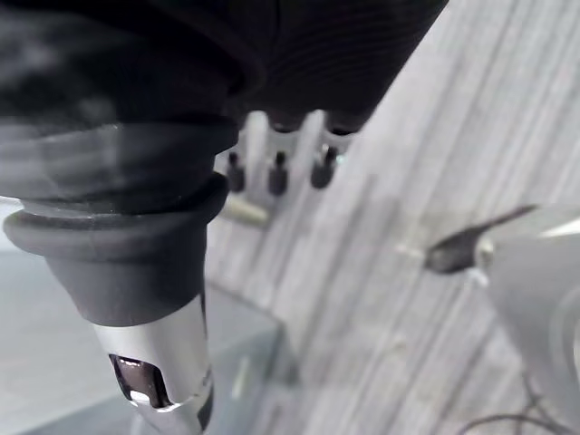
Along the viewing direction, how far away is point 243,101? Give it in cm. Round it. Approximately 6 centimetres.
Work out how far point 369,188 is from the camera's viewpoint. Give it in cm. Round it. Approximately 59 centimetres.
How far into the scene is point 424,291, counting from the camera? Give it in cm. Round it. Approximately 56 centimetres.
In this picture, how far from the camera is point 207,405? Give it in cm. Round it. Approximately 10 centimetres.
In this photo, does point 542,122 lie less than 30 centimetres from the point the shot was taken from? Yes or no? No.
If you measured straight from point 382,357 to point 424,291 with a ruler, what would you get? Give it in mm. Approximately 171 millimetres.
